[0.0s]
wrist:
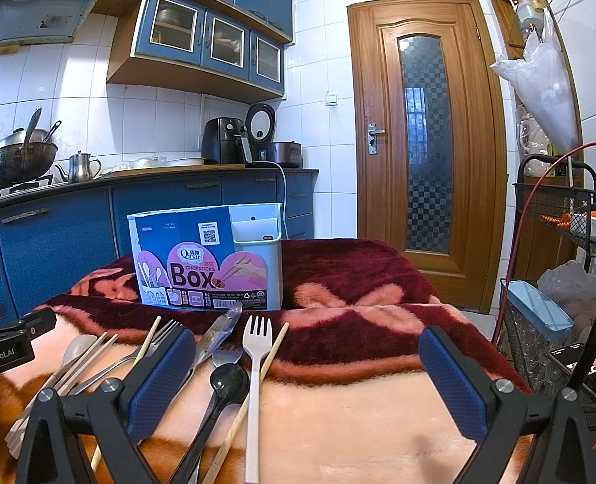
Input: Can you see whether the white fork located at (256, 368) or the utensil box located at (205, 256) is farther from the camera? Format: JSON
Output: {"value": "utensil box"}
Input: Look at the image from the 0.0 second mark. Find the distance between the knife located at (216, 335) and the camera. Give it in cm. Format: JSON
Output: {"value_cm": 22.8}
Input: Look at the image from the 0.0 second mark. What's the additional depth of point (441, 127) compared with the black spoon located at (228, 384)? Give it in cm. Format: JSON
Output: {"value_cm": 106.4}
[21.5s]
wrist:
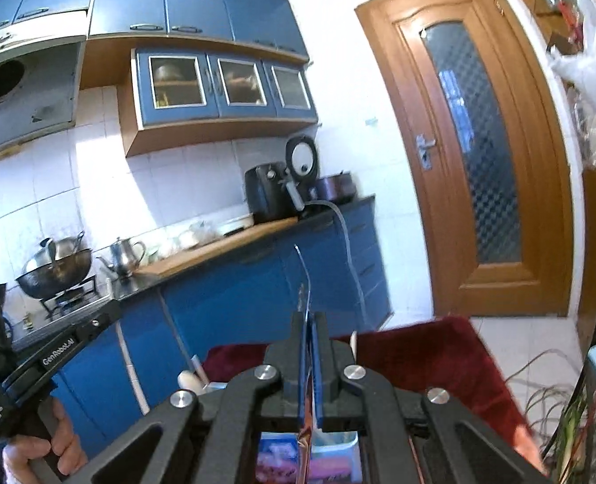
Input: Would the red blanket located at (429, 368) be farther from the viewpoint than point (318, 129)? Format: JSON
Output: {"value": false}
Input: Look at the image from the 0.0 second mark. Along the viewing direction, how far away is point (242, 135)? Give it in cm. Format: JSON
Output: {"value_cm": 131.4}
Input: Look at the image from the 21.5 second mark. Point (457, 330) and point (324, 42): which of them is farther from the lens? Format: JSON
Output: {"value": "point (324, 42)"}
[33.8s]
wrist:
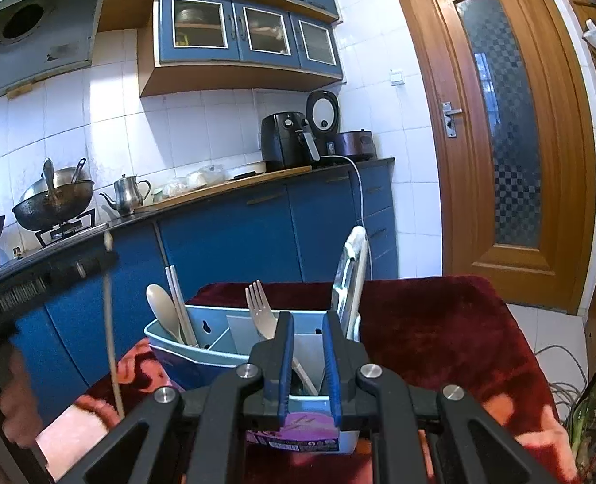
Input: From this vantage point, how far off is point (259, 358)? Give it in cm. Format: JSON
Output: {"value_cm": 8.6}
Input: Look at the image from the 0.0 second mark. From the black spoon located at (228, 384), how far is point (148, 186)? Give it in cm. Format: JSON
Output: {"value_cm": 79.4}
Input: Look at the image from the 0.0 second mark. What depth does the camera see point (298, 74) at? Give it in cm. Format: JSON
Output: {"value_cm": 156.8}
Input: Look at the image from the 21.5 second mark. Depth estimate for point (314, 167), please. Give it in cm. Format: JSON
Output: {"value_cm": 165.2}
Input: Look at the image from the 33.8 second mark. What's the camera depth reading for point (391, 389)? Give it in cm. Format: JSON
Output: {"value_cm": 6.5}
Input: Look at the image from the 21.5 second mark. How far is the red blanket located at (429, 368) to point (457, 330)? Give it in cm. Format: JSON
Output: {"value_cm": 11.2}
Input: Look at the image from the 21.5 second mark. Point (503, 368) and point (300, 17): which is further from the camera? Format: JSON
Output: {"value": "point (300, 17)"}
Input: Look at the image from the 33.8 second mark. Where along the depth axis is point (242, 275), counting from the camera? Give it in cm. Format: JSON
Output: {"value_cm": 85.2}
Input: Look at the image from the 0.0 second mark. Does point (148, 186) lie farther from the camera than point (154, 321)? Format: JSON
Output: {"value": true}
